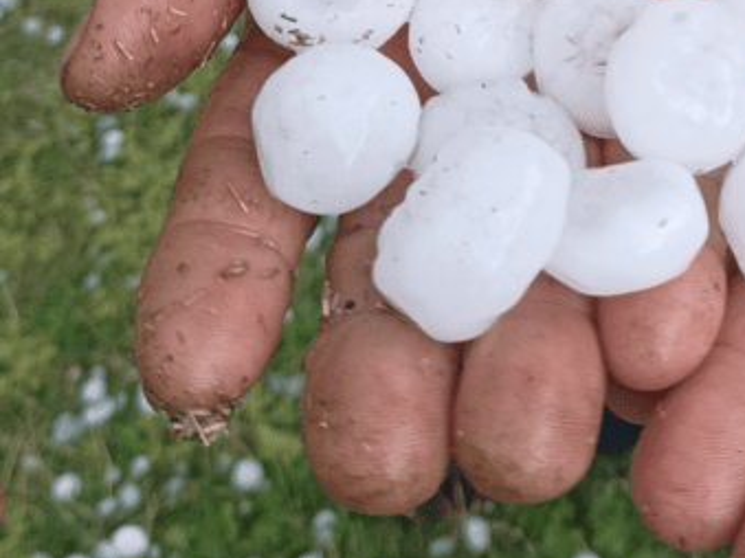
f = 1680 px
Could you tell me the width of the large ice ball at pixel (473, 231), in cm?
Edge to edge, the large ice ball at pixel (473, 231) spans 2.7 centimeters.
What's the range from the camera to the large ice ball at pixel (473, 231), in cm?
The camera sees the large ice ball at pixel (473, 231) at a depth of 29.4 centimeters.
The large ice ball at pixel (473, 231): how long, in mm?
Taking its longest dimension, the large ice ball at pixel (473, 231) measures about 39 millimeters.
